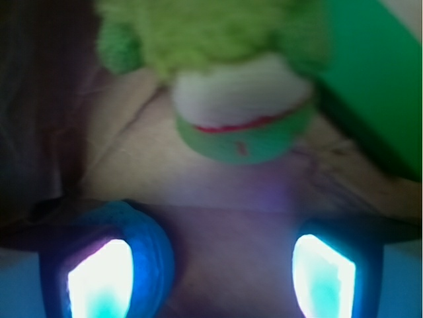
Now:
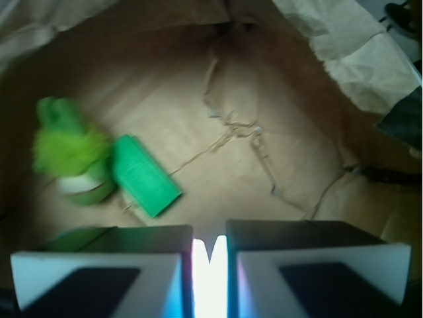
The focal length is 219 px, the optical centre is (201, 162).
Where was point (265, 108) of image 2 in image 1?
out of view
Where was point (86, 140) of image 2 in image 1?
moved
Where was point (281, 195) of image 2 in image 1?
out of view
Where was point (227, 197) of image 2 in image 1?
out of view
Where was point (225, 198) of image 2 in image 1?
out of view
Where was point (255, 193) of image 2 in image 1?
out of view
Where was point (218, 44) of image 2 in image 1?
out of view
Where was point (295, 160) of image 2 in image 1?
out of view
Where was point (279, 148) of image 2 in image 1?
out of view
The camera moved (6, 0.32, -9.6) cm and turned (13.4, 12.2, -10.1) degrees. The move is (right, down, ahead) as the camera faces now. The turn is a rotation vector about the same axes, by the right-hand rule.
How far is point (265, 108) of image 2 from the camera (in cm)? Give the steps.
Match in image 1: out of view, so can't triangulate
Depth ≈ 17.2 cm
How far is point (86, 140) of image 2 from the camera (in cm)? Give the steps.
Match in image 1: it moved, so can't triangulate
Depth ≈ 12.8 cm
